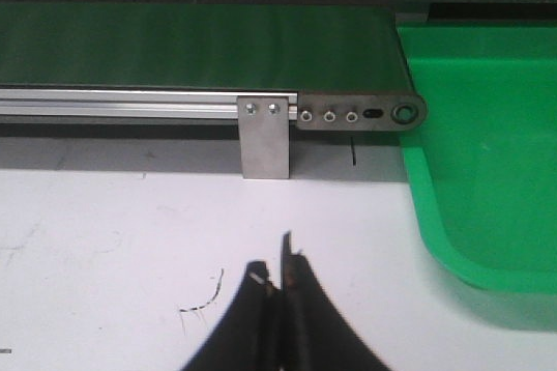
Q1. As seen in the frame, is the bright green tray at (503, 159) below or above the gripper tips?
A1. Above.

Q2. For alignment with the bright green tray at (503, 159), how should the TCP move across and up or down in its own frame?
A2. 0.169 meters to the right, then 0.063 meters down.

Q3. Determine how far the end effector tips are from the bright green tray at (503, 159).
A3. Roughly 0.317 meters.

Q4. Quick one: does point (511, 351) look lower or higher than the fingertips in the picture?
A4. Lower.

